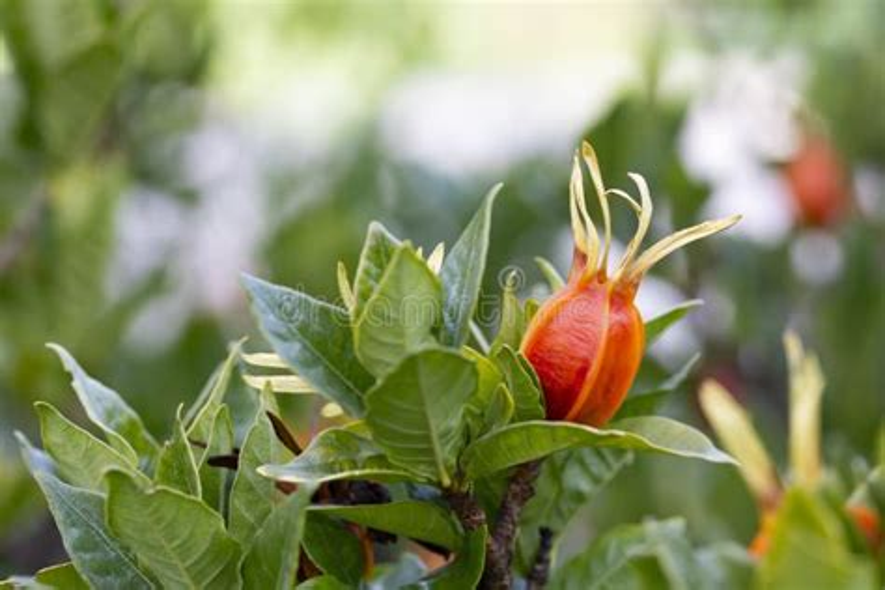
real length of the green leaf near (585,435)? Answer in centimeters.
about 4.4 cm
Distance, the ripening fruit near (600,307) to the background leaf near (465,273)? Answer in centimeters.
about 2.3 cm
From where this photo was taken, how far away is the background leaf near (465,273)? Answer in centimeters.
about 37.9 cm
